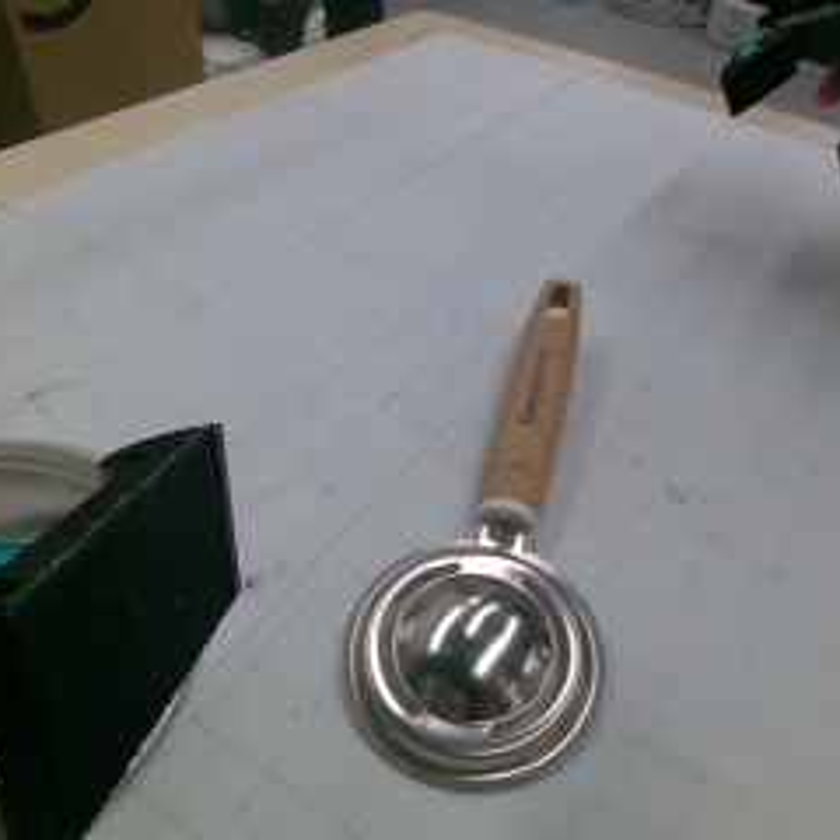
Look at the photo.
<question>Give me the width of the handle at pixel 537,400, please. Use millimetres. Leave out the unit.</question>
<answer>22</answer>
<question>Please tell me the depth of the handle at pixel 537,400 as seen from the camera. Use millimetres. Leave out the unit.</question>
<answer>269</answer>
